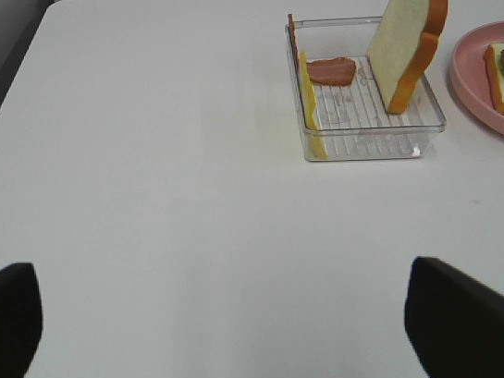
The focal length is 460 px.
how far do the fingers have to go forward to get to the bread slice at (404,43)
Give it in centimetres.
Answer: Estimated 38.4 centimetres.
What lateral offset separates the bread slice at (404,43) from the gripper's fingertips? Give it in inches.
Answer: It comes to 7.6 inches to the right.
